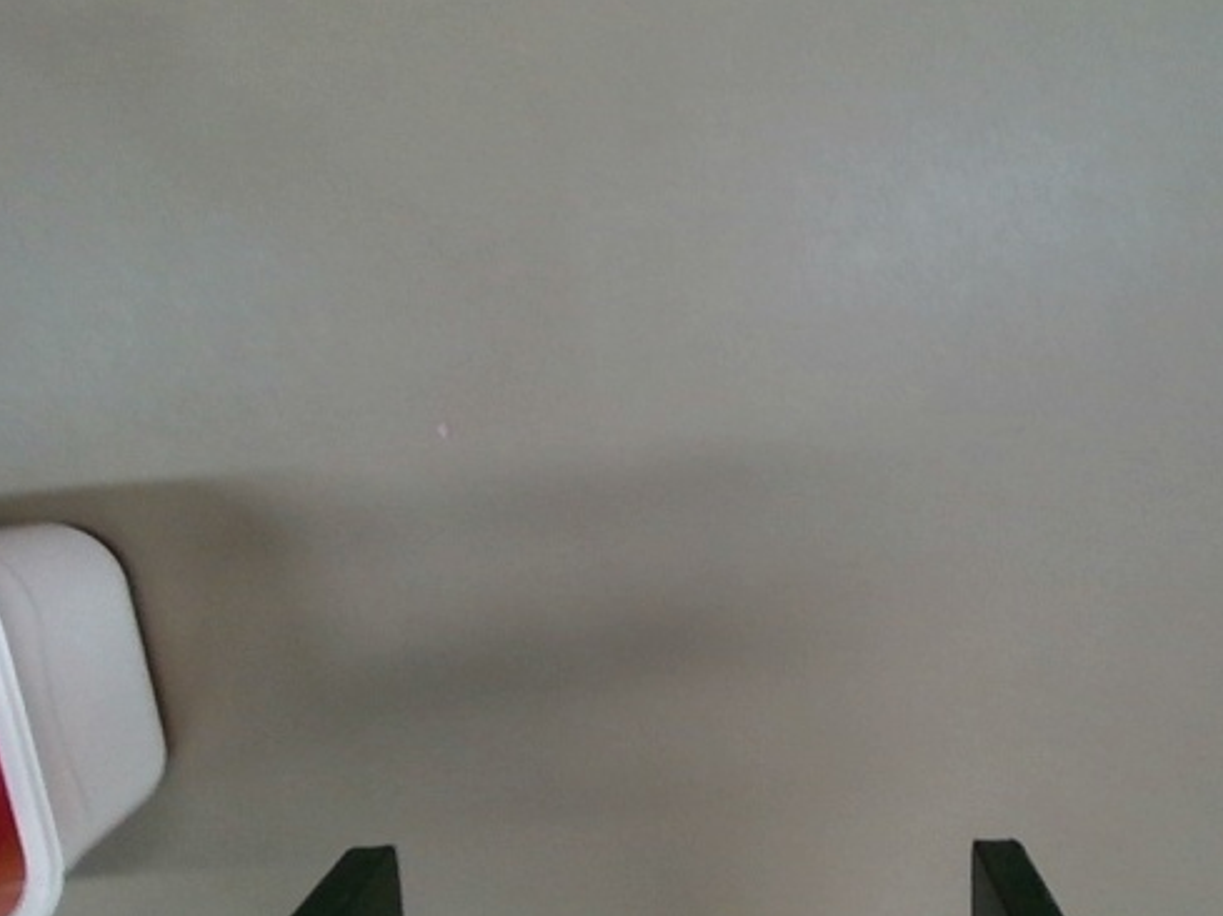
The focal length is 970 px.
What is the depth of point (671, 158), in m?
0.559
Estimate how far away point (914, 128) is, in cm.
54.7
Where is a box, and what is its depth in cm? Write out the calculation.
Position in the image: (48, 704)
Endpoints: (56, 524), (56, 907)
Span in pixels = 907 − 524 = 383 px
Actual span ≈ 22.5 cm
Depth = focal length × actual span / span in pixels = 970 × 22.5 / 383 = 57.0 cm
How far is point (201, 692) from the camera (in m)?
0.641
